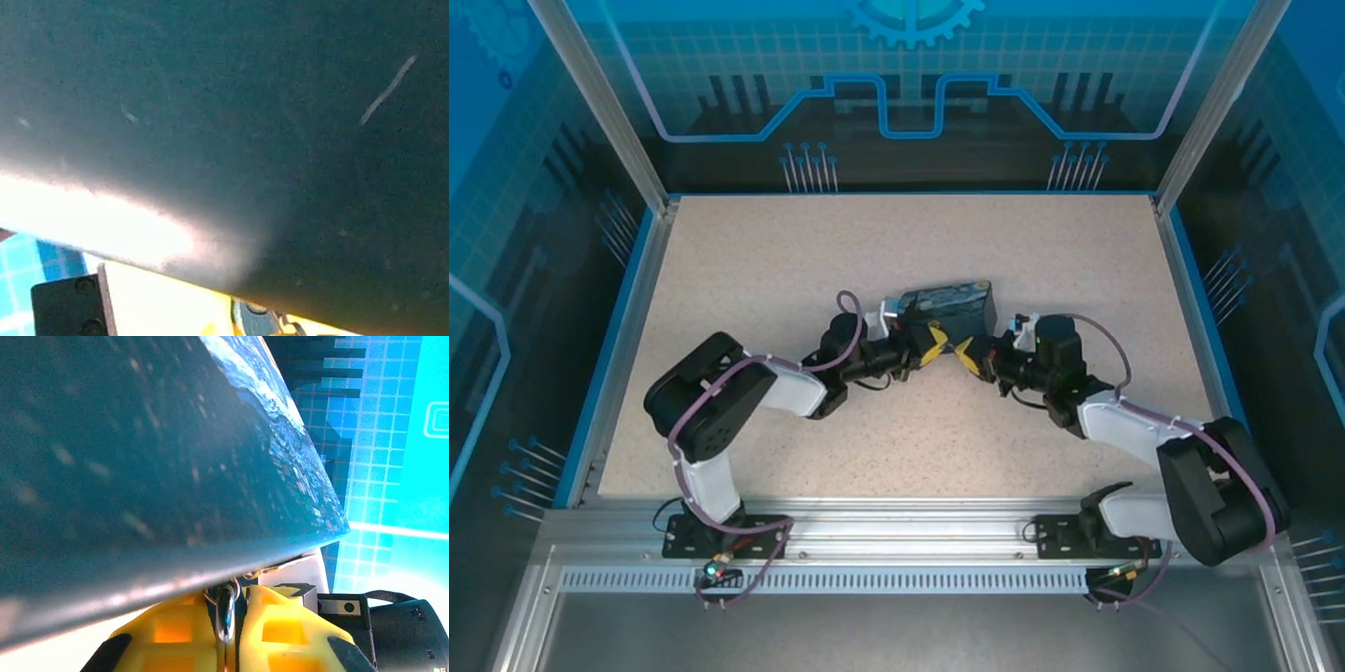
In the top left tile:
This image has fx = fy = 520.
<question>Estimate the camera's range to the spot at pixel 73,333. Give it in cm. Answer in a sentence.</question>
<answer>I'd say 17.3 cm.</answer>
<question>How much distance separates the camera from the spot at pixel 64,335, in cm? Tell me briefly.</question>
<answer>Looks like 17.2 cm.</answer>
<question>From where the camera is, is the spot at pixel 258,331 the more distant one compared to the spot at pixel 326,297?</question>
<answer>yes</answer>
<question>Find the distance between the spot at pixel 38,320 and the camera. Give it in cm. Tell me briefly.</question>
<answer>Somewhere near 17.3 cm.</answer>
<question>whats closer to the camera the spot at pixel 245,318 or the spot at pixel 97,298
Answer in a sentence.</question>
<answer>The spot at pixel 245,318 is closest.</answer>
<question>How much is the distance from the spot at pixel 97,298 to the spot at pixel 326,297, in cm? Tell me briefly.</question>
<answer>Looks like 13.9 cm.</answer>
<question>distance from the spot at pixel 245,318 to the spot at pixel 73,333, in cm? Tell me briefly.</question>
<answer>About 8.0 cm apart.</answer>
